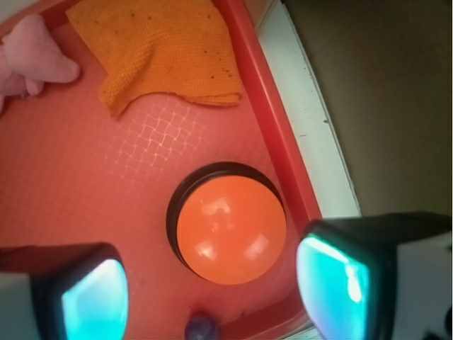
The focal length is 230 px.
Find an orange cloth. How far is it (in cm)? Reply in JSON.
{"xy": [153, 45], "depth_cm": 13.7}
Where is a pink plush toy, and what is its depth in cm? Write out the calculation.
Position in the image: (32, 59)
Edge pixels: (13, 29), (40, 91)
Size in the image = sqrt((40 - 13)**2 + (91 - 29)**2) = 68 px
Physical size ~ 4.2 cm
Depth = focal length * physical size / size in the image = 230 * 4.2 / 68 = 14.2 cm
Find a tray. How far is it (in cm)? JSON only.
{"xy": [87, 176], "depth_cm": 16.6}
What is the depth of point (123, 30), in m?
0.144
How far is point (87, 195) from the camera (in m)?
0.167
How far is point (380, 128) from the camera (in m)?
0.148
